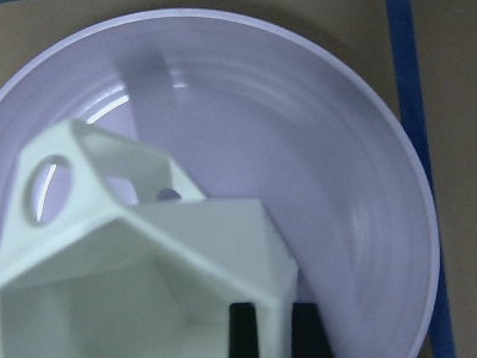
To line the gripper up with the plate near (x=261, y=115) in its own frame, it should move 0.2 cm left and 5.7 cm up.
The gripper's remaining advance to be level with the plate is 7.6 cm.
